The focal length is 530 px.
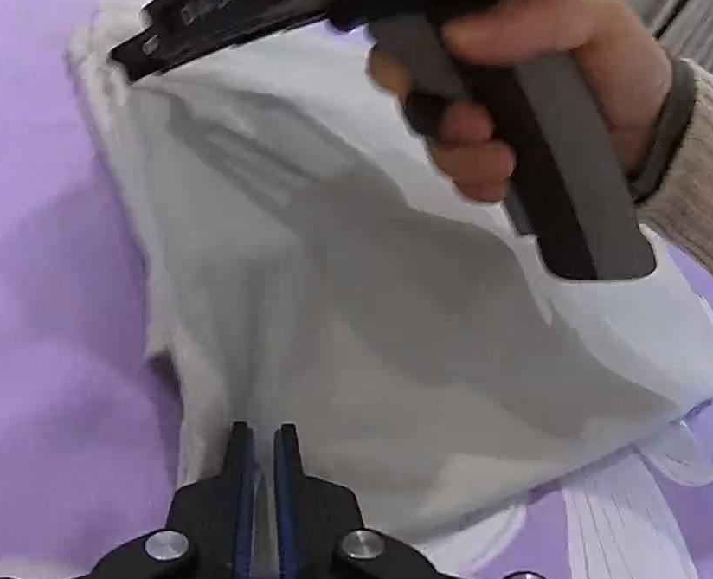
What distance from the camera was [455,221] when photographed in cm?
22.9

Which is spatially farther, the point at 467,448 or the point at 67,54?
the point at 67,54

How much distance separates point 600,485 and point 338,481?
0.12 m

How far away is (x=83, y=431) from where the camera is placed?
4.04 inches

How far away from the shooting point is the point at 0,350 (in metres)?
0.10

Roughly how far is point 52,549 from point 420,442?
9.8 centimetres

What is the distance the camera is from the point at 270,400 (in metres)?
0.13

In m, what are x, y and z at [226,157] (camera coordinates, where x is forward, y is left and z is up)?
(0.185, 0.046, 0.048)

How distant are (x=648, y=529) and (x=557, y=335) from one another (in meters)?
0.09

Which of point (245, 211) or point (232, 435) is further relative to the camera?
point (245, 211)

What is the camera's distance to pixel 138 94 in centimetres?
18.7

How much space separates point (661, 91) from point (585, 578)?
0.511 feet

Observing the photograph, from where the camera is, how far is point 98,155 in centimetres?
16.1

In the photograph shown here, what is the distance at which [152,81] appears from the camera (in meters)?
0.20

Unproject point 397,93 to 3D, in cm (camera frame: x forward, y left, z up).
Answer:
(16.6, -1.5, 6.4)

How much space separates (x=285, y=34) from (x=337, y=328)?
9.07 inches

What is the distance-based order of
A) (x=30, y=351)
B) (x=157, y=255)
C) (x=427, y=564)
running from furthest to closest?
1. (x=157, y=255)
2. (x=30, y=351)
3. (x=427, y=564)

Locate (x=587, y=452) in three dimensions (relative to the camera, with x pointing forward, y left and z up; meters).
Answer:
(0.179, -0.088, -0.058)

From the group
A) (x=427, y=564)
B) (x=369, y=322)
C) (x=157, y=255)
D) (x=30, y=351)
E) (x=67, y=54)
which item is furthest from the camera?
(x=67, y=54)

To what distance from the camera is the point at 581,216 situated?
0.16 meters

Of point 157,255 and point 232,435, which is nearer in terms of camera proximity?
point 232,435

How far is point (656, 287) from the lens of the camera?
34.6 centimetres

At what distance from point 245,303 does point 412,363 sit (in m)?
0.06
